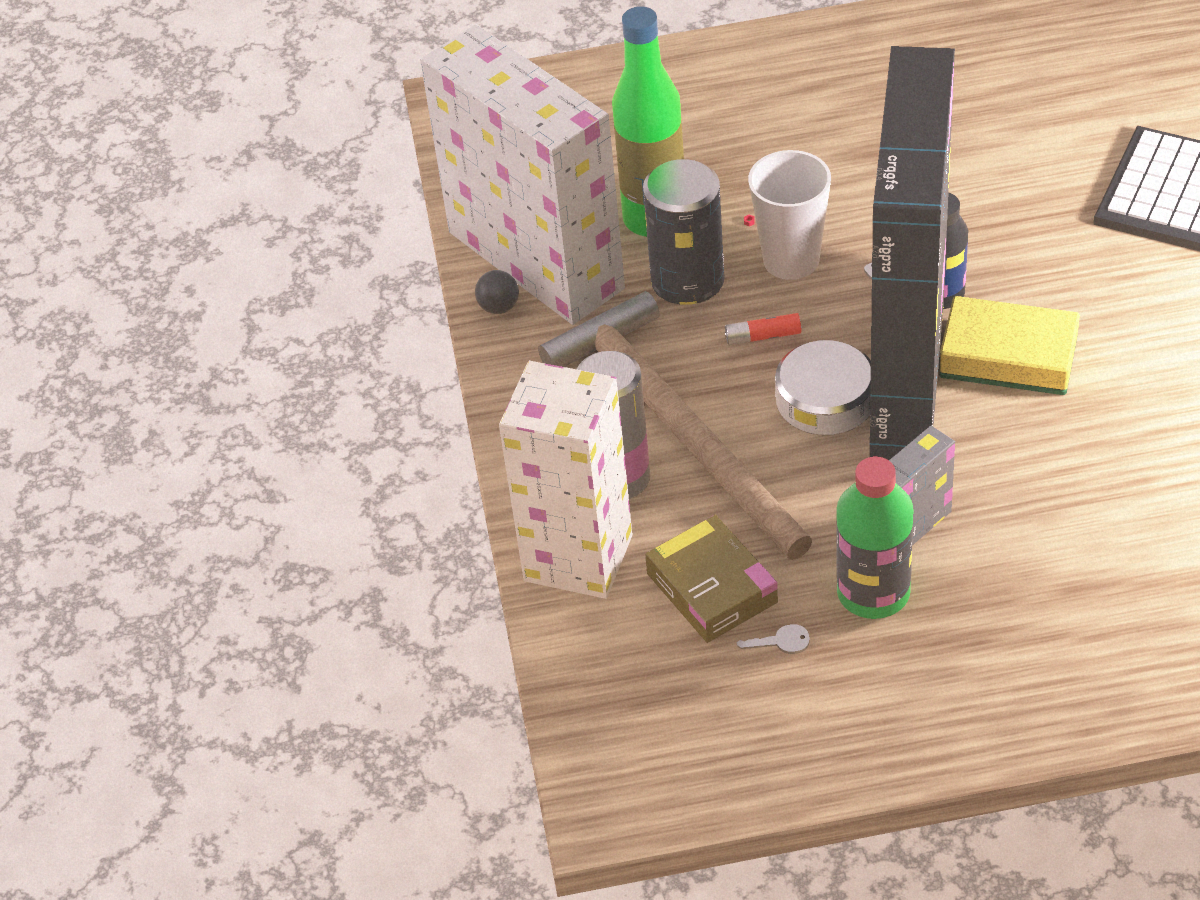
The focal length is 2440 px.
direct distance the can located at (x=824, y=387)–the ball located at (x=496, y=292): 31 cm
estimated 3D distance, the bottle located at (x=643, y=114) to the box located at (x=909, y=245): 38 cm
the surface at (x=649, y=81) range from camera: 211 cm
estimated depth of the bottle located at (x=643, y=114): 212 cm
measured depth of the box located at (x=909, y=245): 184 cm
